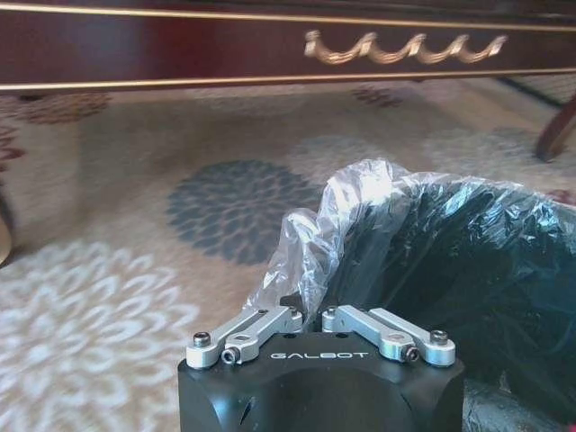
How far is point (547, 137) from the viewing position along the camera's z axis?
3.722ft

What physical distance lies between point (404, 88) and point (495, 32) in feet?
2.846

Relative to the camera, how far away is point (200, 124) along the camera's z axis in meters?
1.082

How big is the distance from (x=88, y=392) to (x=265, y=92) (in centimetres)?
112.2

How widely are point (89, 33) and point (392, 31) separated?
1.567ft

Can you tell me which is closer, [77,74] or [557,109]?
[77,74]

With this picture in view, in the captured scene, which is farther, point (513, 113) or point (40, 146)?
point (513, 113)

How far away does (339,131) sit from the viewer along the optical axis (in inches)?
45.73

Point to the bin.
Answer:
(450,261)

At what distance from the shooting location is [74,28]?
0.436m

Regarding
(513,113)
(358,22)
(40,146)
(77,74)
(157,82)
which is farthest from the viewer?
(513,113)

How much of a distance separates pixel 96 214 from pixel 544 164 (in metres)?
1.340

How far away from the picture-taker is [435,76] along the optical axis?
2.395 ft

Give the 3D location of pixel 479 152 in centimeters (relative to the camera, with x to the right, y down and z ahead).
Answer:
(63.3, -22.9, 118.1)

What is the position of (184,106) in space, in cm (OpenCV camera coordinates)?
(-34.5, -37.6, 116.3)

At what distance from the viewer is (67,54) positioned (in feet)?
1.478

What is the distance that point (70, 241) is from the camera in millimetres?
679

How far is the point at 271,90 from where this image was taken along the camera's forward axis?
1350 mm
